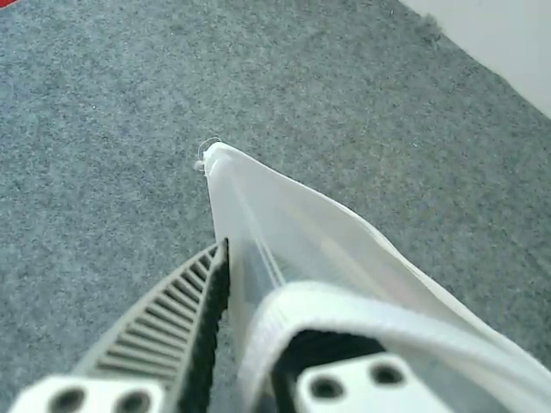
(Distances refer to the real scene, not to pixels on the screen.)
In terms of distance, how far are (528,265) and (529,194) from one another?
0.077 m

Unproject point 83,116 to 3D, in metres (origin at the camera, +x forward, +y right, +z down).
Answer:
(0.348, -0.170, -0.081)

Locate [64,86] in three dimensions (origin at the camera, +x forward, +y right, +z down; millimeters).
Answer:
(357, -192, -110)

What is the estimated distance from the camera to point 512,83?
0.443 m

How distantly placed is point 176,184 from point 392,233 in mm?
196

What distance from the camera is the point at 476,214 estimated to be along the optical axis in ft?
1.216

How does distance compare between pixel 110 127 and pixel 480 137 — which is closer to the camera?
pixel 110 127

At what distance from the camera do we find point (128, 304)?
293 millimetres

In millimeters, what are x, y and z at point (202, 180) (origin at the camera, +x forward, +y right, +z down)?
(342, -63, -24)

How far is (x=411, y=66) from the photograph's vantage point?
43.3cm

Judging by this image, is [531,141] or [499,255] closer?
[499,255]

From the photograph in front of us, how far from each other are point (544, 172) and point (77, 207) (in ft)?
1.474

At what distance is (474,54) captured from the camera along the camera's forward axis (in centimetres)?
45.2

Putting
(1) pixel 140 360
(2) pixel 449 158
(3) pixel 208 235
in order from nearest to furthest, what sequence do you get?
1. (1) pixel 140 360
2. (3) pixel 208 235
3. (2) pixel 449 158

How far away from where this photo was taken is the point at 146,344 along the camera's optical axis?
0.292ft

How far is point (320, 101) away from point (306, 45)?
7.3 cm

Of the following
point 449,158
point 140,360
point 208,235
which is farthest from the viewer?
point 449,158

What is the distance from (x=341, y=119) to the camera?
1.278 ft

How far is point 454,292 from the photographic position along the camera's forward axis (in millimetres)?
336

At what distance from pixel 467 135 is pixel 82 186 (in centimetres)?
37.4

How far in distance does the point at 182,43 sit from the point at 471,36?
32.1 cm

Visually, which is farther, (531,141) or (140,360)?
(531,141)

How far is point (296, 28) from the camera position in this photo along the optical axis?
1.404ft
